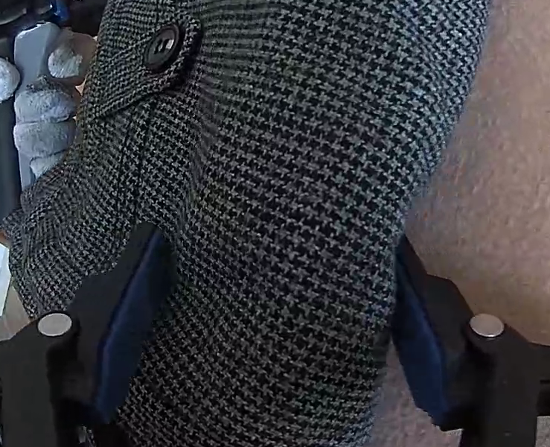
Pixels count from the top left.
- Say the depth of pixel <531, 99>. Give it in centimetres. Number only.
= 11.8
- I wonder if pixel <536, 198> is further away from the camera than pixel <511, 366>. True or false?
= True
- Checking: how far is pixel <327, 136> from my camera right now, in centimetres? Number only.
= 9.9
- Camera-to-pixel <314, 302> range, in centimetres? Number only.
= 10.0
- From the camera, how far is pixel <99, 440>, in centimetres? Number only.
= 10.7
